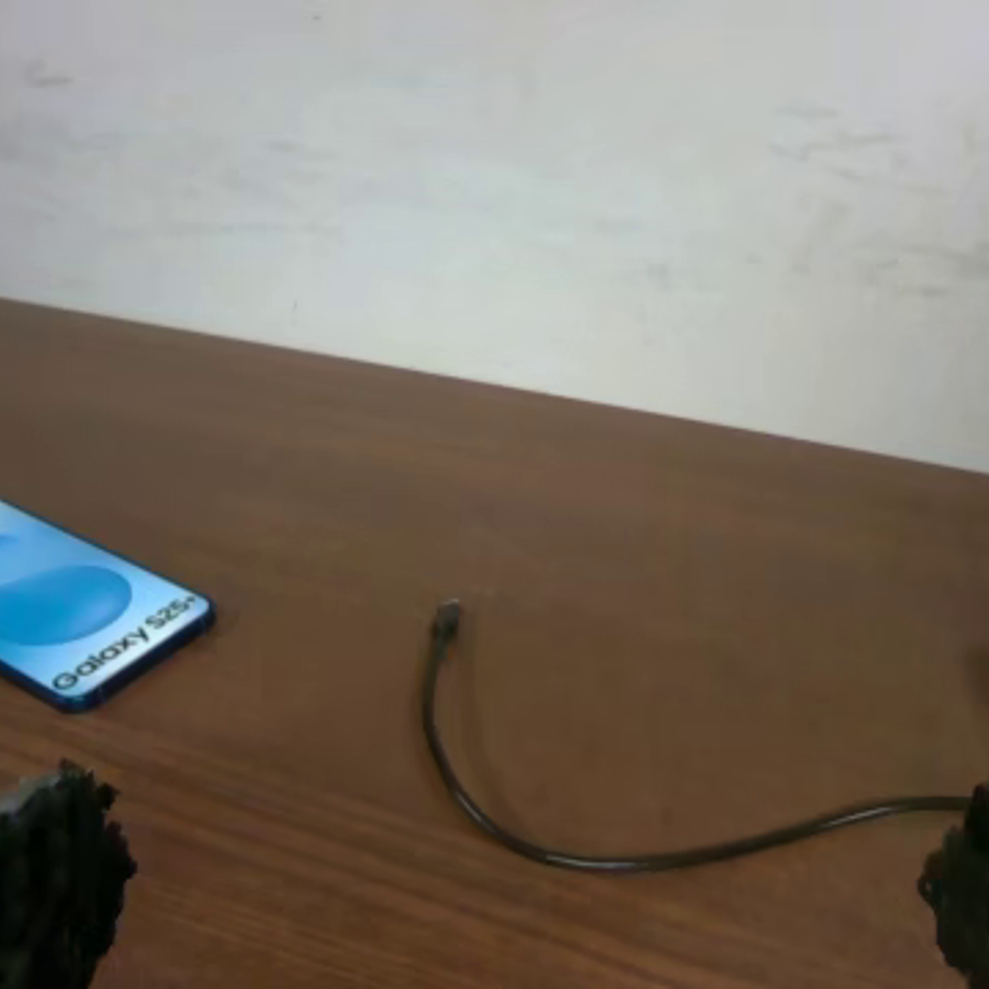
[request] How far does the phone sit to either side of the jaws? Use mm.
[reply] 234 to the left
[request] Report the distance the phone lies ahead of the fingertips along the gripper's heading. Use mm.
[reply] 264
